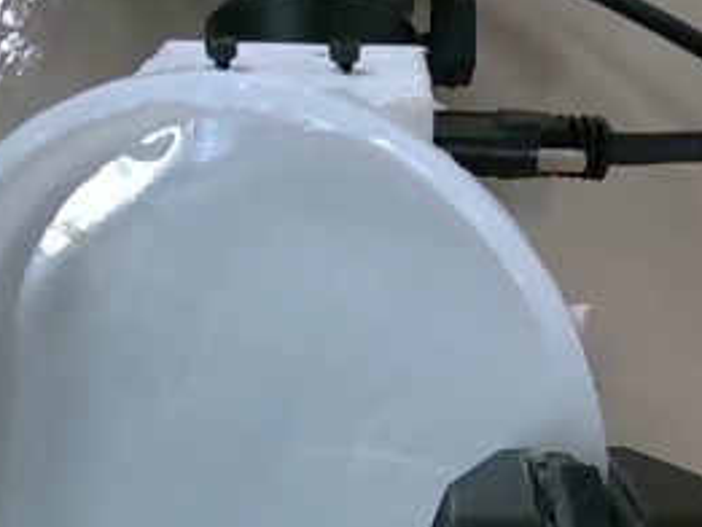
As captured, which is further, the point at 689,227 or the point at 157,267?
the point at 689,227

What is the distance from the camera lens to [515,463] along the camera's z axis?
0.283 ft

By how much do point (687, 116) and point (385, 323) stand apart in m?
0.189

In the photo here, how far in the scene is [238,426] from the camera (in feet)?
0.392

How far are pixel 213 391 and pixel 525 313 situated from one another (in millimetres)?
38

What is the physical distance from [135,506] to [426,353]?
3.7 cm

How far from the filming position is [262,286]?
4.66 inches

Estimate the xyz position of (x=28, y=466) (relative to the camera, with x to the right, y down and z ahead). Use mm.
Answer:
(-35, 23, 119)

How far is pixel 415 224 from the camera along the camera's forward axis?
10.9 cm

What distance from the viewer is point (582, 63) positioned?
279 mm

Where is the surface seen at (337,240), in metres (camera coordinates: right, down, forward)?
(-0.001, -0.002, 0.114)

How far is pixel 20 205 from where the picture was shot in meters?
0.116

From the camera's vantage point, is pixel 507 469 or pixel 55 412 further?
pixel 55 412

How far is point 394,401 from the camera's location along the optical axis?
11.4 cm

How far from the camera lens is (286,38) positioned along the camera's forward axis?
23.5cm

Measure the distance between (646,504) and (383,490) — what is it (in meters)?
0.045

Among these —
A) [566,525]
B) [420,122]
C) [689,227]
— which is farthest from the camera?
[689,227]

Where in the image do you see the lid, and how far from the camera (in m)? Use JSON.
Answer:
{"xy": [235, 455], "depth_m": 0.119}
